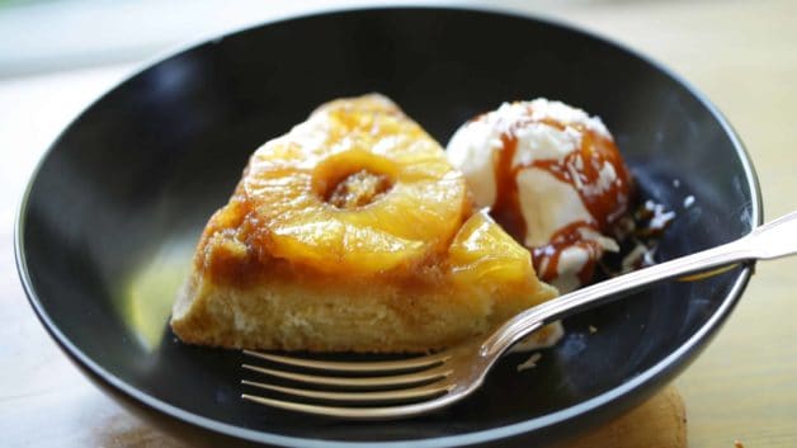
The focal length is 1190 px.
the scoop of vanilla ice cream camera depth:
37cm
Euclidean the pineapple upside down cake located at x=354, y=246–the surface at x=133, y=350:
7cm
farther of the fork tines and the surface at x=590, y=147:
the surface at x=590, y=147
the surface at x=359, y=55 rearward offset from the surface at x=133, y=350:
9cm
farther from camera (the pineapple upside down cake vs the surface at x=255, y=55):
the surface at x=255, y=55
